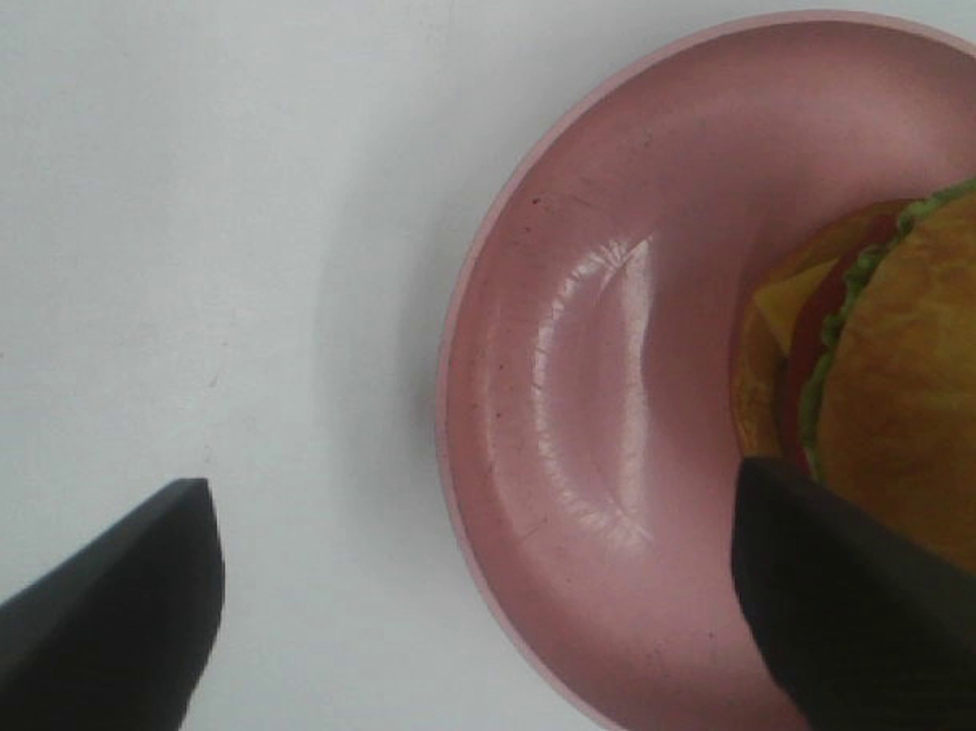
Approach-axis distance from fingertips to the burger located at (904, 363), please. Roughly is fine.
5 centimetres.
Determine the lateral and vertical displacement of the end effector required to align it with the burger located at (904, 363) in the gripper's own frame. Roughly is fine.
9 centimetres to the right and 0 centimetres up.
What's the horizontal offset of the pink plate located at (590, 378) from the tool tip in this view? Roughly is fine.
4 centimetres to the right.
